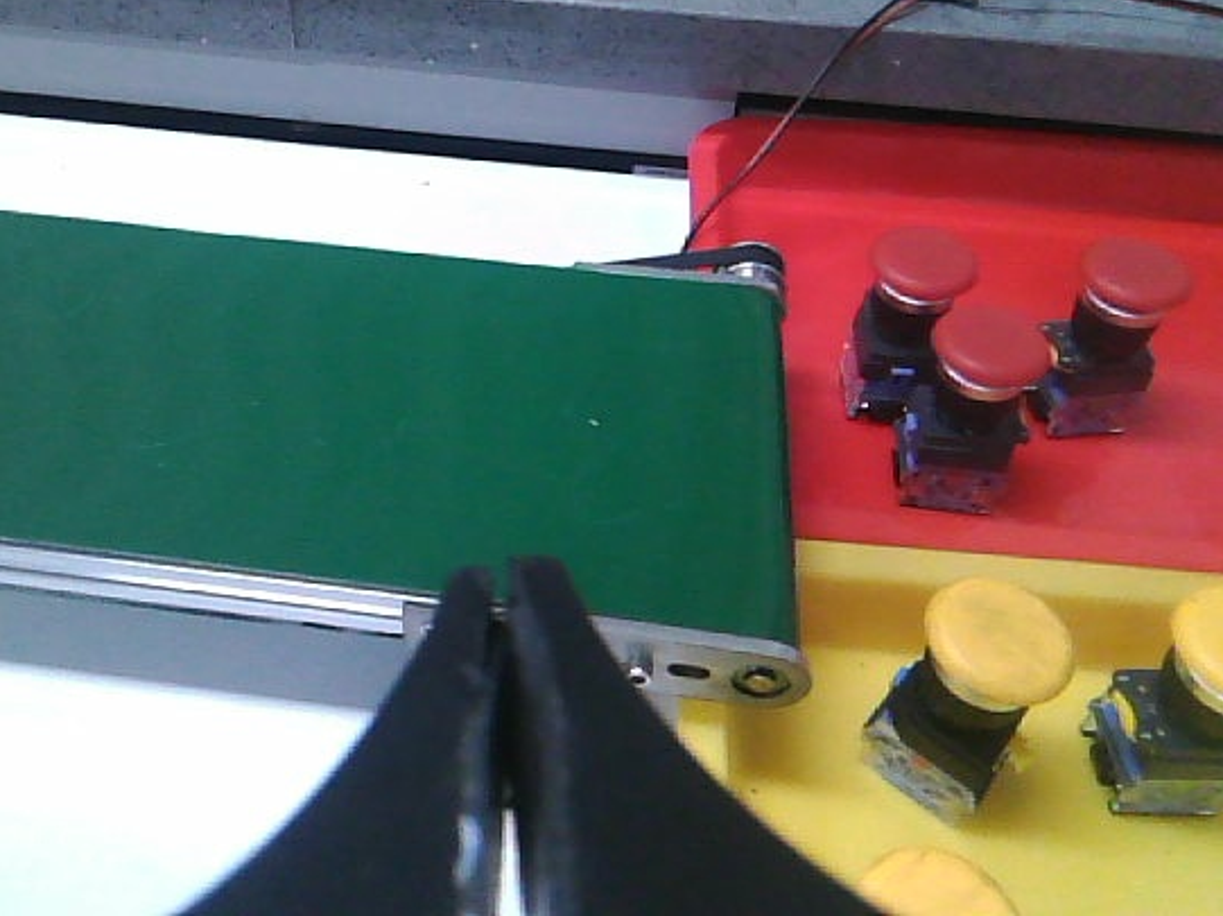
After a horizontal mirror of the image, is the yellow cap at (1002, 650) found to the right or left of the yellow button at (1197, 623)? Right
If the red button at (925, 265) and the yellow button at (1197, 623) were packed into a tray keeping their left-to-right order from the photo, which end would the red button at (925, 265) go in, right or left? Left
